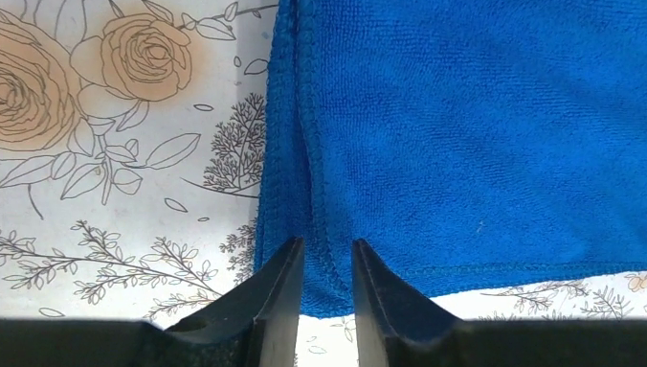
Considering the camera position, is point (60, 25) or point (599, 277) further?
point (599, 277)

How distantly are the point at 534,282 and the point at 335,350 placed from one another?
4.15 inches

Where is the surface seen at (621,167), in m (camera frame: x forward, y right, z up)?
(0.188, 0.140, 0.008)

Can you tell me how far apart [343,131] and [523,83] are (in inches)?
2.92

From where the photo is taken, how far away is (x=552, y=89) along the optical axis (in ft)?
0.53

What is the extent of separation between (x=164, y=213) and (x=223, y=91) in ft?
0.16

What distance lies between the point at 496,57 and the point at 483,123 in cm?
2.5

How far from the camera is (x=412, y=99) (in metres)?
0.15

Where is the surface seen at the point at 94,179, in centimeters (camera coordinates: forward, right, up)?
(13.8, -7.6, 0.1)

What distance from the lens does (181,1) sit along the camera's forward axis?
0.12 m

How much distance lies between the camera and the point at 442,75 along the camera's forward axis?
149 millimetres

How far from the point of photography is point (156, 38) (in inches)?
5.00

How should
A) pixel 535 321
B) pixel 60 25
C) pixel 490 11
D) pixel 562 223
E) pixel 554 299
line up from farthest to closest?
pixel 554 299 > pixel 562 223 > pixel 490 11 > pixel 60 25 > pixel 535 321

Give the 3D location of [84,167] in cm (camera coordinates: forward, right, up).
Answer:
(13.6, -7.8, 0.5)

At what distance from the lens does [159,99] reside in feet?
0.44

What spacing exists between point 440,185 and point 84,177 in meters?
0.13

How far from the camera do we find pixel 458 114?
0.512 ft

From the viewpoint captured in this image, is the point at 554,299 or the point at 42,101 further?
the point at 554,299

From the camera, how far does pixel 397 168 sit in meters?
0.16

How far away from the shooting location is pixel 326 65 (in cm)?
13.8

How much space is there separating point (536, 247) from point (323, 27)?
14.3cm

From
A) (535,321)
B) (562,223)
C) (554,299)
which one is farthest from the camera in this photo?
(554,299)

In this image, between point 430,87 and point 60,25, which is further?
point 430,87
